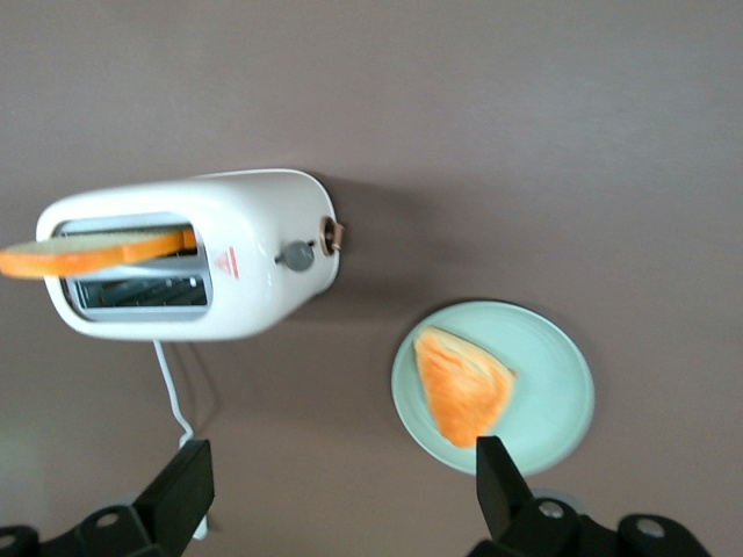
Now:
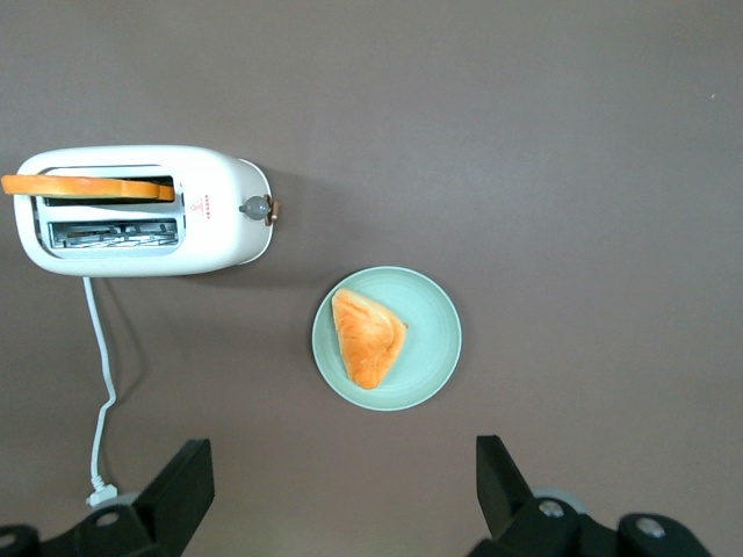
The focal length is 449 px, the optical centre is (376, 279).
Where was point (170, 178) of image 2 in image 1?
[190, 225]
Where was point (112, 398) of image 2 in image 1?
[188, 430]
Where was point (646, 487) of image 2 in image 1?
out of view
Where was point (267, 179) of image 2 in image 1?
[329, 193]
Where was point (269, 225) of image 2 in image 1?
[332, 254]
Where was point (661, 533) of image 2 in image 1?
on the gripper
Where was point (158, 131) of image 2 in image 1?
[204, 141]
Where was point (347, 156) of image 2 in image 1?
[431, 153]
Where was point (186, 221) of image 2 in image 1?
[212, 280]
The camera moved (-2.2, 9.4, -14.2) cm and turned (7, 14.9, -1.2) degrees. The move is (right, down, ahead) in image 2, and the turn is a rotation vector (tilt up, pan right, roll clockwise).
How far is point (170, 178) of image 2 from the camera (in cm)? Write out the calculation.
In image 1: (190, 225)
Lens distortion: small
Without the rotation = (190, 225) rotated by (-7, -14.9, 1.2) degrees = (36, 270)
Parallax in x = 36 - 170 = -134 px
Pixels from centre = 36 - 376 = -340 px
Depth = (focal length * move right - pixels from centre * move ahead) / parallax = (449 * (-2.2) - (-340) * (-14.2)) / (-134) = (-987.8 - 4828) / (-134) = -5815.8 / (-134) = 43.4 cm
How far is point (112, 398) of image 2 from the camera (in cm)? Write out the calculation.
In image 1: (188, 430)
Lens distortion: small
Without the rotation = (188, 430) rotated by (-7, -14.9, 1.2) degrees = (8, 521)
Parallax in y = 521 - 398 = 123 px
Pixels from centre = 521 - 279 = 242 px
Depth = (focal length * move down - pixels from centre * move ahead) / parallax = (449 * 9.4 - 242 * (-14.2)) / 123 = (4220.6 - (-3436.4)) / 123 = 7657 / 123 = 62.3 cm
